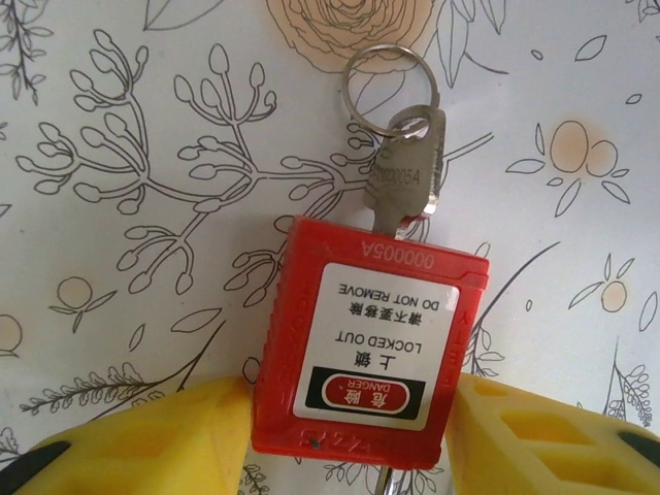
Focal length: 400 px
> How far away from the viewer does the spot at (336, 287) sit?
About 2.9 inches
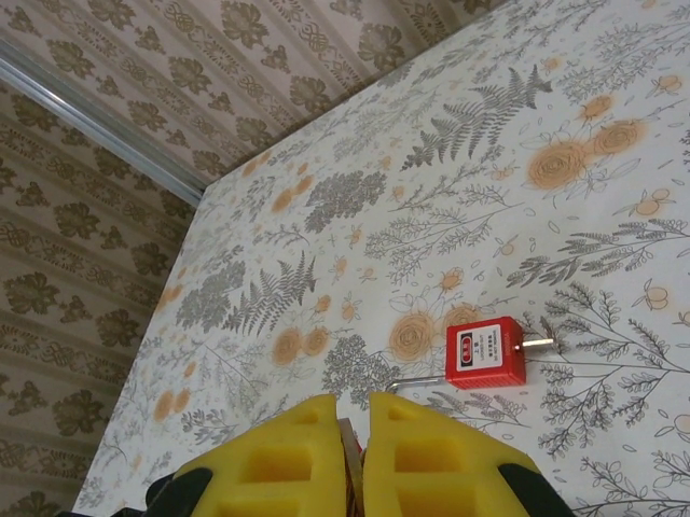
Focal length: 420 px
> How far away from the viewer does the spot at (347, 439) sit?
About 2.9 inches
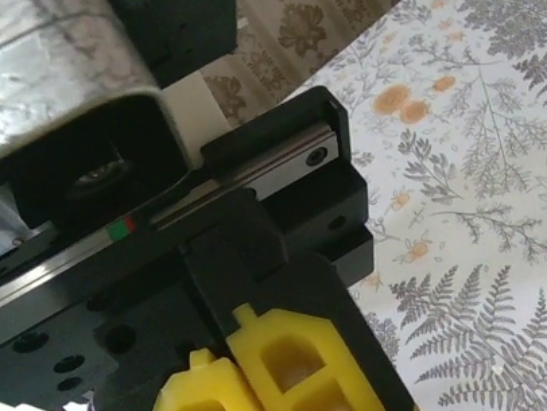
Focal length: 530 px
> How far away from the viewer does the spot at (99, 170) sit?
About 3.4 inches
